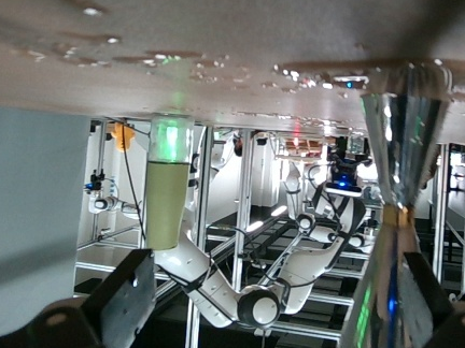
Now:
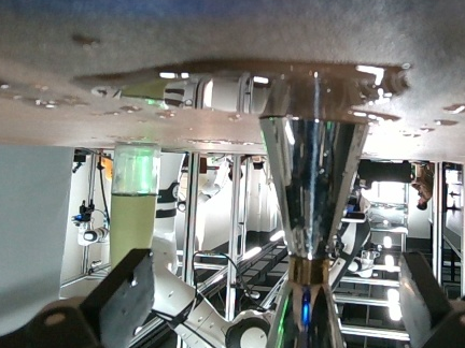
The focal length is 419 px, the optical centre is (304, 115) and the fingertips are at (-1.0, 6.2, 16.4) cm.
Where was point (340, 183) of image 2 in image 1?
[426, 149]
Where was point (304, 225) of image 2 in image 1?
[400, 180]
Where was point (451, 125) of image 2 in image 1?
out of view
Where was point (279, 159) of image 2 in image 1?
[378, 128]
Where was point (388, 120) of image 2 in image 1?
out of view
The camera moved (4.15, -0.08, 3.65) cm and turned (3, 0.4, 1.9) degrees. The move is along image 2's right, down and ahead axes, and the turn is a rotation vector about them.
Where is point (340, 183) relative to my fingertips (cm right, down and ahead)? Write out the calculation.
Same point in image 1: (426, 149)
Lens distortion: small
With the camera's turn undone = (426, 149) rotated by (-3, -0.4, -1.9) degrees = (425, 167)
Parallax in x = 425 - 340 = 85 px
Pixels from centre = 425 - 304 = 121 px
Depth = (focal length * move right - pixels from centre * move ahead) / parallax = (419 * 4.15 - 121 * 3.65) / 85 = (1738.85 - 441.65) / 85 = 1297.2 / 85 = 15.3 cm
Right of the camera = (x - centre x) * depth / focal length = (340 - 304) * 15.3 / 419 = 1.3 cm
Down from the camera = (y - centre y) * depth / focal length = (183 - 115) * 15.3 / 419 = 2.5 cm
Offset = (right, down, depth) - fingertips = (1.3, 2.5, 15.3) - (-1.0, 6.2, 16.4) = (2.3, -3.7, -1.1) cm
Between the fingers? no
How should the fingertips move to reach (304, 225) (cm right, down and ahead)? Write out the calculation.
Same point in image 1: (400, 180)
Lens distortion: small
With the camera's turn undone = (400, 180) rotated by (-3, -0.4, -1.9) degrees = (400, 199)
Parallax in x = 400 - 304 = 96 px
Pixels from centre = 400 - 304 = 96 px
Depth = (focal length * move right - pixels from centre * move ahead) / parallax = (419 * 4.15 - 96 * 3.65) / 96 = (1738.85 - 350.4) / 96 = 1388.45 / 96 = 14.5 cm
Right of the camera = (x - centre x) * depth / focal length = (304 - 304) * 14.5 / 419 = 0.0 cm
Down from the camera = (y - centre y) * depth / focal length = (225 - 115) * 14.5 / 419 = 3.8 cm
Offset = (right, down, depth) - fingertips = (0.0, 3.8, 14.5) - (-1.0, 6.2, 16.4) = (1.0, -2.4, -1.9) cm
Between the fingers? no
